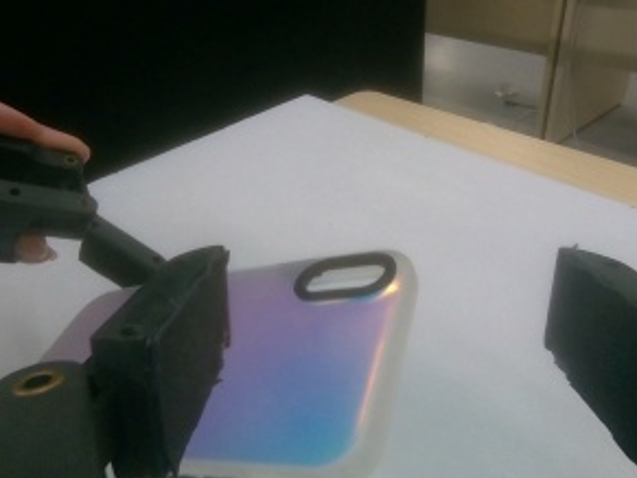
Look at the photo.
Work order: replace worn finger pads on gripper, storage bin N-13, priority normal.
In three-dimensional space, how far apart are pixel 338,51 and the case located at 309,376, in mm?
1505 millimetres

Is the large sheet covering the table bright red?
No, it is white.

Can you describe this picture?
Dark gripper jaws are held over a shiny purple and blue item on a white surface, with a person's fingers visible at the left edge.

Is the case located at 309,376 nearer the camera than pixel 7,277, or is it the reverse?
the case located at 309,376

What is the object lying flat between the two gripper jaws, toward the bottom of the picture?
A phone case

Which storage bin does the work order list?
N-13

